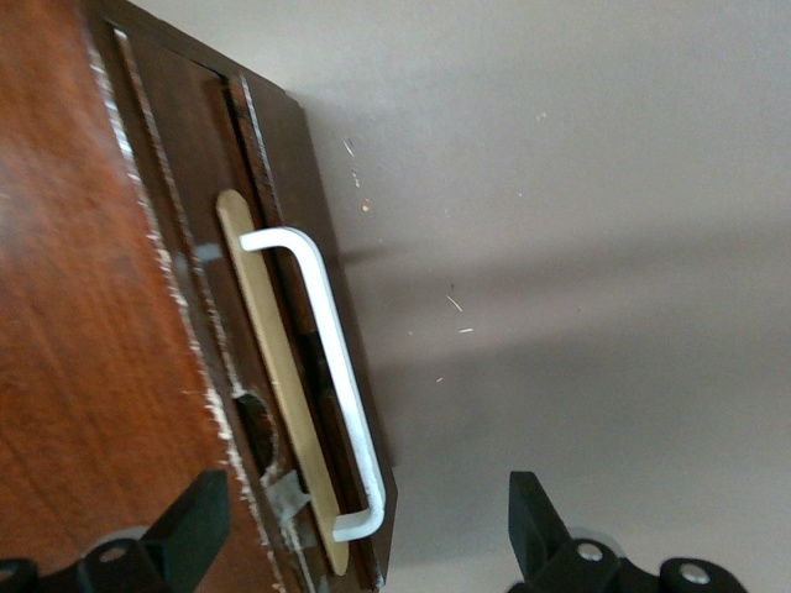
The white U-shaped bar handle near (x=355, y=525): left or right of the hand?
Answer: Left
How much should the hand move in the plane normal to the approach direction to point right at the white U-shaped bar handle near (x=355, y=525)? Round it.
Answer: Left 1 cm and down 6 cm
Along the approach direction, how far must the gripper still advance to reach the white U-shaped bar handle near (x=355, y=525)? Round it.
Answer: About 7 cm
